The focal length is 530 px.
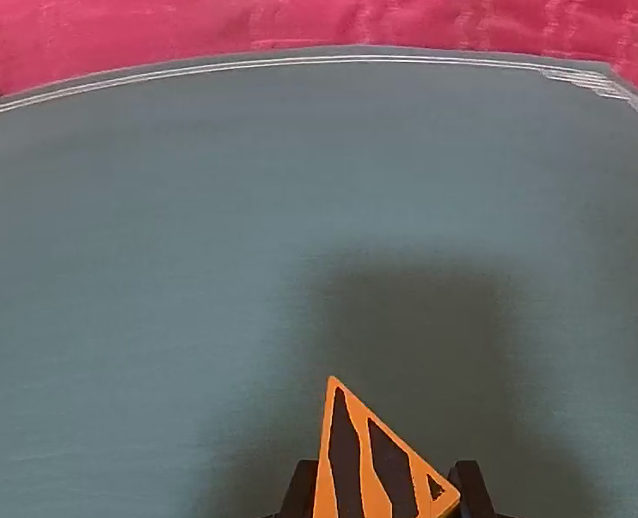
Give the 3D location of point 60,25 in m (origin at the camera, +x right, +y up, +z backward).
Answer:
(-0.242, 0.221, -0.416)

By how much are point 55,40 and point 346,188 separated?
0.345m

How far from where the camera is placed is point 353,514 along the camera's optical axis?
0.091 m

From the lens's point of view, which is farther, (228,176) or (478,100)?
(478,100)

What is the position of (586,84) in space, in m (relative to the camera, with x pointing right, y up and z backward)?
(0.251, 0.179, -0.450)

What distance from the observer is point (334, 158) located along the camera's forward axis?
1.004 feet

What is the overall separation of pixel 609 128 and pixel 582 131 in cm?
3.7

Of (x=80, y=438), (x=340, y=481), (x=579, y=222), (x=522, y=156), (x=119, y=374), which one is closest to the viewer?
(x=340, y=481)

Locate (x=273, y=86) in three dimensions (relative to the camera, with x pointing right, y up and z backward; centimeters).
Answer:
(-3.7, 13.3, -39.3)

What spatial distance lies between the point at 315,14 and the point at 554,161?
0.874 ft

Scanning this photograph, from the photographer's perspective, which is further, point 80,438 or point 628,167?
point 628,167

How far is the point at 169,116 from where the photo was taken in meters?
0.356

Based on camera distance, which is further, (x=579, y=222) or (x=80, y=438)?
(x=579, y=222)

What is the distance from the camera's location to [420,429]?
169 mm

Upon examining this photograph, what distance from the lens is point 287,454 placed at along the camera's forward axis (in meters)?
0.162

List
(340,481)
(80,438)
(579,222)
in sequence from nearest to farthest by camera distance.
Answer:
(340,481) → (80,438) → (579,222)

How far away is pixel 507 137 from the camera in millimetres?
339

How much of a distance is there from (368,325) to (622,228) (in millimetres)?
168

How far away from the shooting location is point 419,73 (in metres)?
0.427

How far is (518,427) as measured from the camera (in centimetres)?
16.8

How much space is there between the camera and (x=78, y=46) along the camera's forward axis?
43.1 cm

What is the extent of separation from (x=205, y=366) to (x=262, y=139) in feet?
0.574

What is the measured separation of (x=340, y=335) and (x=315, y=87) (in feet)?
0.826
